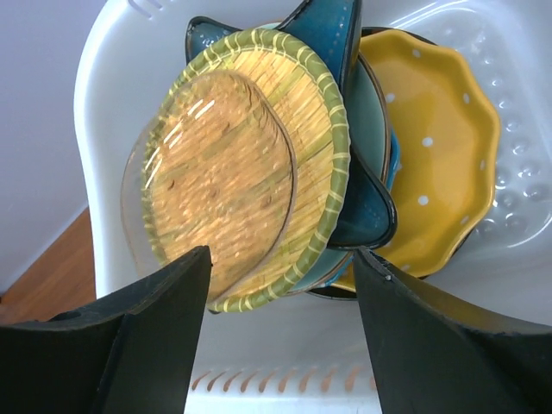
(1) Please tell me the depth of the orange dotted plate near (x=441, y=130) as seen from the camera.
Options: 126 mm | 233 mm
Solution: 233 mm
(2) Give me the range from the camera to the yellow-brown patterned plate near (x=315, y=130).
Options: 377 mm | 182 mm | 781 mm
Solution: 182 mm
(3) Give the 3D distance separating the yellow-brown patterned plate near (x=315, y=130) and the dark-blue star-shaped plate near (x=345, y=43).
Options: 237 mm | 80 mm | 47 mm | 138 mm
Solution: 47 mm
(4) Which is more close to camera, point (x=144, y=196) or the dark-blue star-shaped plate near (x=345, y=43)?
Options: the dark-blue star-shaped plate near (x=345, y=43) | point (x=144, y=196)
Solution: the dark-blue star-shaped plate near (x=345, y=43)
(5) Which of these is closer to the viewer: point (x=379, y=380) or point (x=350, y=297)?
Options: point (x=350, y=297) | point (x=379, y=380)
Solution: point (x=379, y=380)
